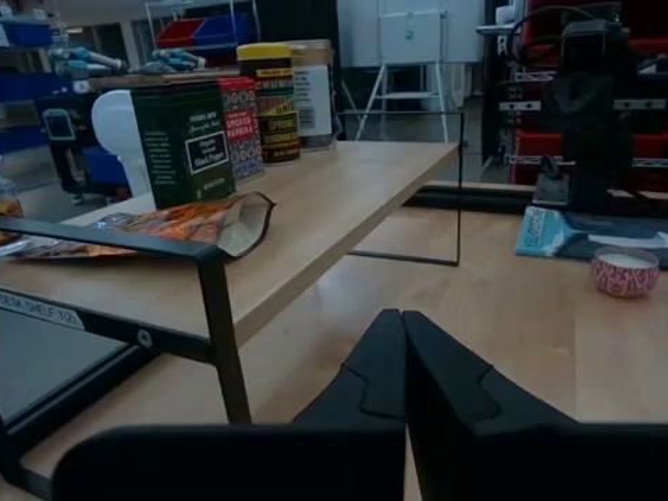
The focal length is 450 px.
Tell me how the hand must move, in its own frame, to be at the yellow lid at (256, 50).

left by 10.5 centimetres / up by 9.0 centimetres / forward by 33.5 centimetres

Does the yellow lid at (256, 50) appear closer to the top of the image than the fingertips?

yes

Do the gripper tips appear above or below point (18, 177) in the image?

below

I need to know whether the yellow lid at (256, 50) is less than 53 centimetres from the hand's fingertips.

yes

